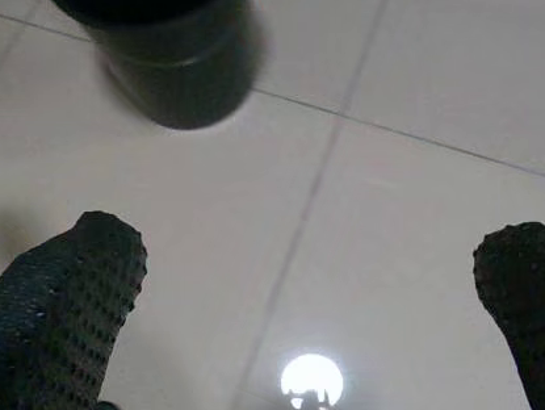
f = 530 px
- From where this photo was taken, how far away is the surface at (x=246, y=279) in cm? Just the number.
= 73.5
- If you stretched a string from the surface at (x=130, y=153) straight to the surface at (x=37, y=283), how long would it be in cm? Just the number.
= 78.0
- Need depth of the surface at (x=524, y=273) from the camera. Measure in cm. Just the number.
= 8.5
